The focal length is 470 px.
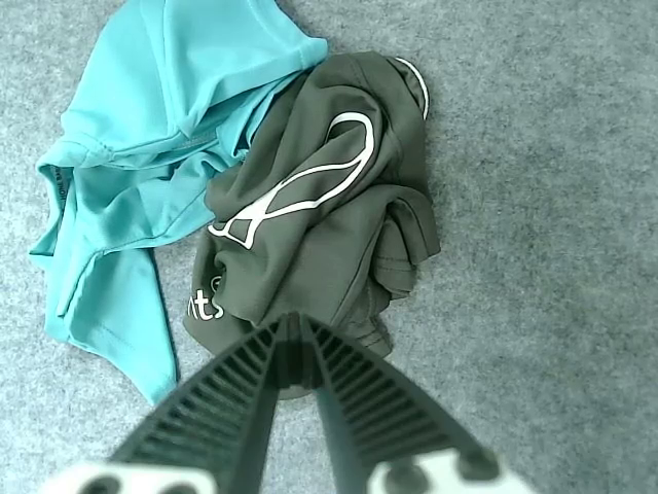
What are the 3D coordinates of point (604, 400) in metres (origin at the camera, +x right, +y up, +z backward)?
(0.163, -0.090, -0.270)

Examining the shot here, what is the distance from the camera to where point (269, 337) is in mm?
120

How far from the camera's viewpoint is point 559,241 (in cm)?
26.1

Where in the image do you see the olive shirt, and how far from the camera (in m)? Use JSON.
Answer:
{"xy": [320, 206], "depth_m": 0.220}

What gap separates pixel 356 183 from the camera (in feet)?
0.743

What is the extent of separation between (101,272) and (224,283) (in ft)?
0.252

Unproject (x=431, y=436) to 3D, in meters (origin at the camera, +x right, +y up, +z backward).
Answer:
(0.021, -0.036, -0.087)

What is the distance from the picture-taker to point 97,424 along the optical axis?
10.73 inches

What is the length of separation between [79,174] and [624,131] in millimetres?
292

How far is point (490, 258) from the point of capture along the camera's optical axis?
26.3cm

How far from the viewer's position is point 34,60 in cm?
26.3

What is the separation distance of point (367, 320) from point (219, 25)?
0.572ft

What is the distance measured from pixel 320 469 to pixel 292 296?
10.4 centimetres

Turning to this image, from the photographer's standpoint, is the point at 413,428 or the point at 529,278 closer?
the point at 413,428

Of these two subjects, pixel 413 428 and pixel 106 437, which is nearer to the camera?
pixel 413 428

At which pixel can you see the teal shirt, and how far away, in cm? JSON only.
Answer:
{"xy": [155, 124], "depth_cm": 23.5}

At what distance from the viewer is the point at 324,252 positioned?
8.75 inches

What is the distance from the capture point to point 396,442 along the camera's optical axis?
0.086 metres
